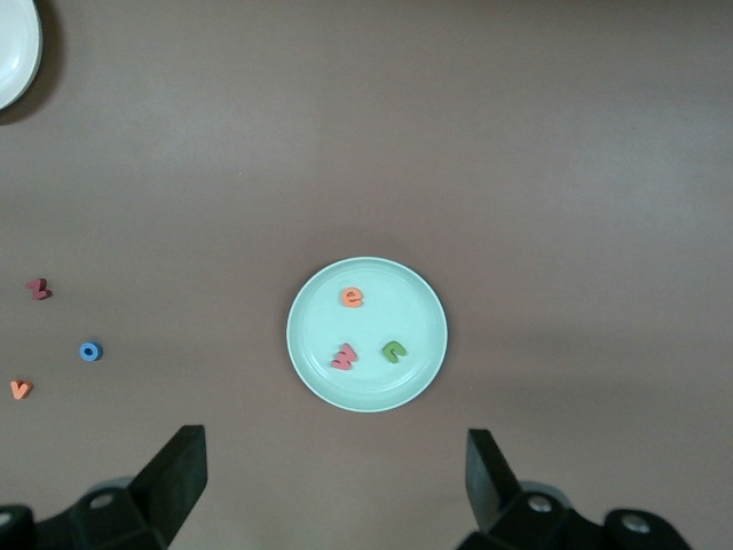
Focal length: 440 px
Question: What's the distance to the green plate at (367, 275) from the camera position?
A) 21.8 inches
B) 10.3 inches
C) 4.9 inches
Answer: A

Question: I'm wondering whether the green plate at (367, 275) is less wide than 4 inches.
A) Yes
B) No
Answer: B

